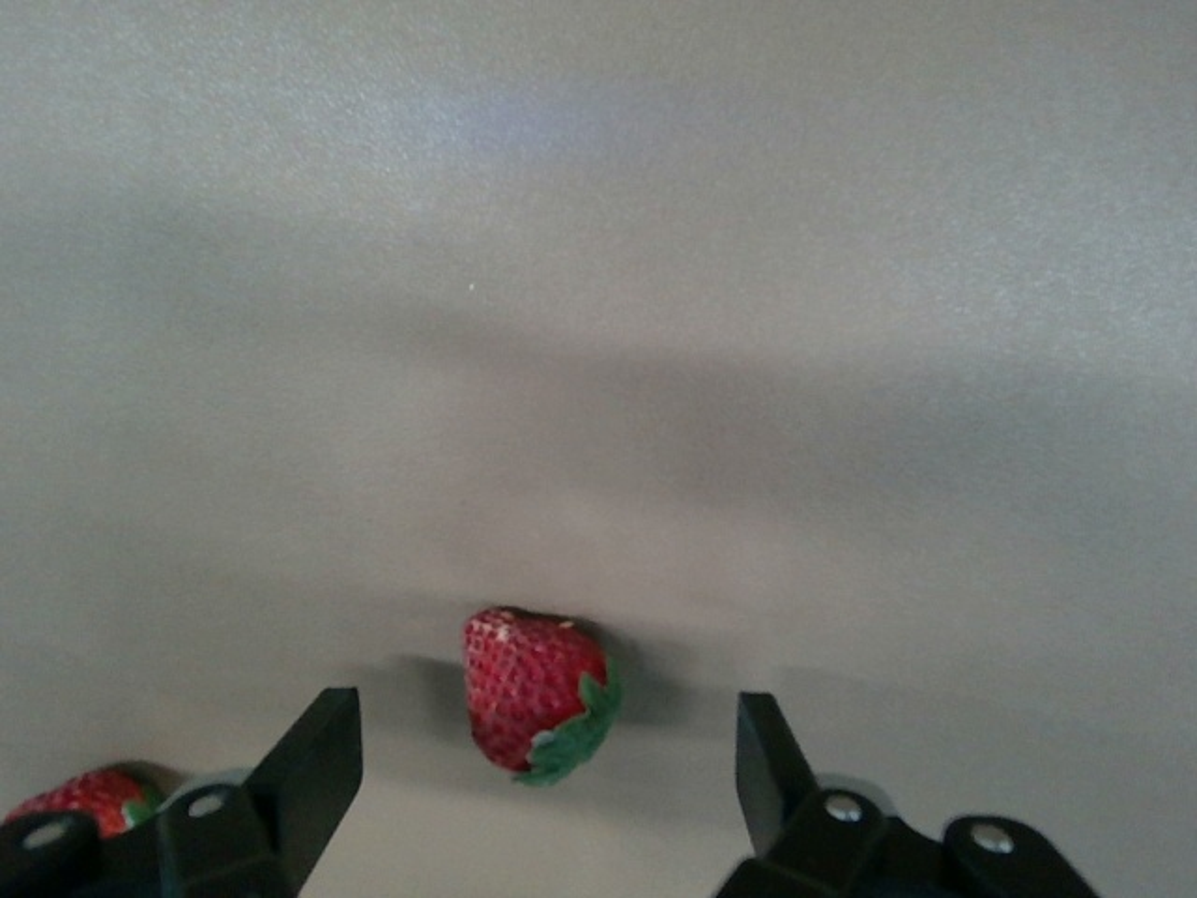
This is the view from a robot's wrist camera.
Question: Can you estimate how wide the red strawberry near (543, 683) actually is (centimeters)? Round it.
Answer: 3 cm

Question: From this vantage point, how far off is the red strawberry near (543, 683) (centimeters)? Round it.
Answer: 15 cm

